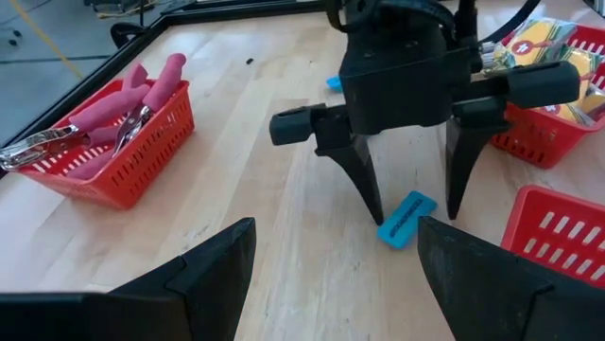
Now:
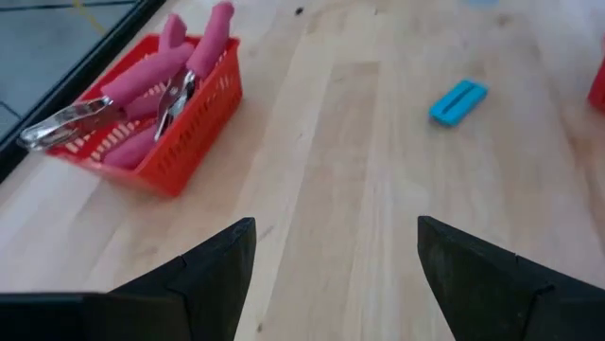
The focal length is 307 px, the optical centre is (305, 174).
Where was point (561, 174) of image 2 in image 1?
[432, 177]
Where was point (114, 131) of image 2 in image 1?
[80, 156]
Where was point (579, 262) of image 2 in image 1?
hidden
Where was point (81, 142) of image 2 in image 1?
[49, 163]
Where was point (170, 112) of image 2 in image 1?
[127, 137]
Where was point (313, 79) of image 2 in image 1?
[254, 113]
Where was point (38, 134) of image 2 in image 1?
[10, 154]
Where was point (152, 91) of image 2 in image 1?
[116, 123]
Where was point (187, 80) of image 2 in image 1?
[143, 112]
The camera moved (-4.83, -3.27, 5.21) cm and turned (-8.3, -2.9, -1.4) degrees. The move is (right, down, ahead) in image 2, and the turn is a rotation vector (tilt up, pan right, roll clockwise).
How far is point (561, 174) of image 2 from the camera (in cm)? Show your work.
Same point in image 1: (432, 177)
Lens distortion: small
Corrected for the turn = (432, 177) rotated by (8.3, 2.9, 1.4) degrees = (452, 135)
Parallax in x = 452 - 561 = -109 px
Pixels from centre = 452 - 305 = 147 px
Depth = (focal length · move right - pixels from centre · move ahead) / parallax = (307 · (-4.83) - 147 · 5.21) / (-109) = (-1482.81 - 765.87) / (-109) = -2248.68 / (-109) = 20.6 cm
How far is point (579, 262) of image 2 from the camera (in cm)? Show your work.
Same point in image 1: hidden, so can't triangulate
Depth by eye ≈ 17.1 cm
